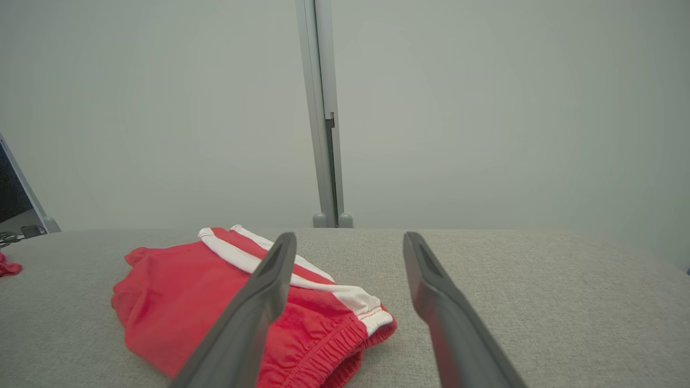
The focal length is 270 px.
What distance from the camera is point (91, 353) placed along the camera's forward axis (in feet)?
0.701

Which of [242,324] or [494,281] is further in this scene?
[494,281]

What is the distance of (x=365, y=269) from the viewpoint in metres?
0.300

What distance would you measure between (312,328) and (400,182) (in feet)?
1.814

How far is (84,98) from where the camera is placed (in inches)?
26.56

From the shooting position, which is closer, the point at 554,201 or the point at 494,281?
the point at 494,281

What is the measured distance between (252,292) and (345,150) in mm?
613

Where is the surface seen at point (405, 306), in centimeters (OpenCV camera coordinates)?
(5.7, 8.4, 24.6)

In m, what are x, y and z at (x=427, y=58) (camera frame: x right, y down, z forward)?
(0.174, -0.329, 0.549)

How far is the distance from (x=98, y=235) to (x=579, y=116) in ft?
3.163

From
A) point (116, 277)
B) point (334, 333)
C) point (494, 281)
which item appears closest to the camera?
point (334, 333)

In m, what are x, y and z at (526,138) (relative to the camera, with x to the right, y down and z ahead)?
(0.407, -0.173, 0.585)

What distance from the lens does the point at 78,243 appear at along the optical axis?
1.387 feet

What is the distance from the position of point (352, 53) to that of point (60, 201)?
3.384 feet

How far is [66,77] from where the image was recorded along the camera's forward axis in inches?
25.76

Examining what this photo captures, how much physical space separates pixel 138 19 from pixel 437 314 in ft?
2.815

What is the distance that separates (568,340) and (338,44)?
618 mm

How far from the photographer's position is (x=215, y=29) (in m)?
0.578

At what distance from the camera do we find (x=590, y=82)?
1.706 feet

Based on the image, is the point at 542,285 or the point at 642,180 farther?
the point at 642,180

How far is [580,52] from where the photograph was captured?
50.1cm

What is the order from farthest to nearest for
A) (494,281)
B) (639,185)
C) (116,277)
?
(639,185)
(116,277)
(494,281)

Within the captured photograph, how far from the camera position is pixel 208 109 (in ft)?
2.153
